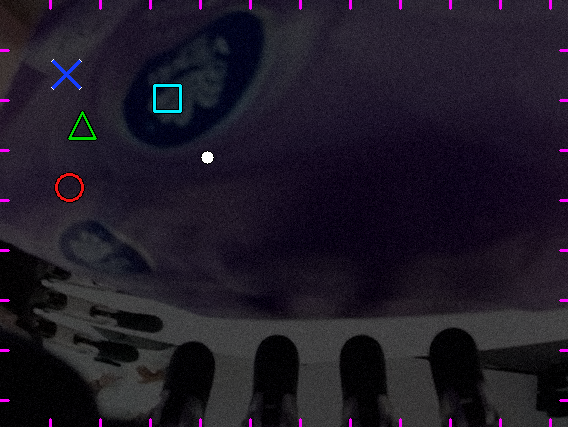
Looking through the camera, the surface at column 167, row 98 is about 74 mm away.
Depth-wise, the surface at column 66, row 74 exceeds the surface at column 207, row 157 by 22 mm.
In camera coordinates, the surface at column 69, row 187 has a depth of 85 mm.
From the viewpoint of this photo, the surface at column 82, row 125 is 83 mm away.
